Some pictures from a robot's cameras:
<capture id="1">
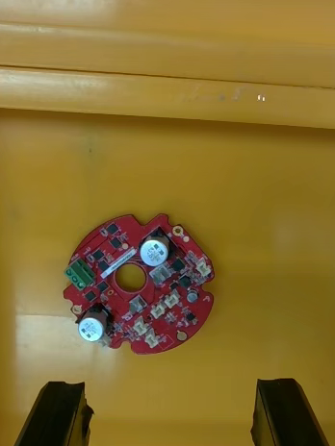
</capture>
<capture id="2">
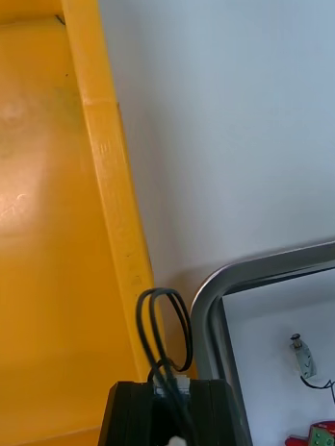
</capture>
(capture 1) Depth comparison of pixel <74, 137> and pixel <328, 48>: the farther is pixel <74, 137>.
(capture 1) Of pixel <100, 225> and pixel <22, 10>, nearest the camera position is pixel <22, 10>.
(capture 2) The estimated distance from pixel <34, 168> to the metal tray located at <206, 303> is 13.7 cm.
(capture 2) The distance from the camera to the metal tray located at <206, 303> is 22.5 cm.
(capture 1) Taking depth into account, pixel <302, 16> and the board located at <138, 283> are 17.8 cm apart.
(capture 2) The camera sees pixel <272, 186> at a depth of 25.0 cm.
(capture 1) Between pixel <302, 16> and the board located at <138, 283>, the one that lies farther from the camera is the board located at <138, 283>.
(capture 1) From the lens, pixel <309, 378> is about 27.8 cm away.
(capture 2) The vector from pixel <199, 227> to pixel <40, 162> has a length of 11.0 cm.
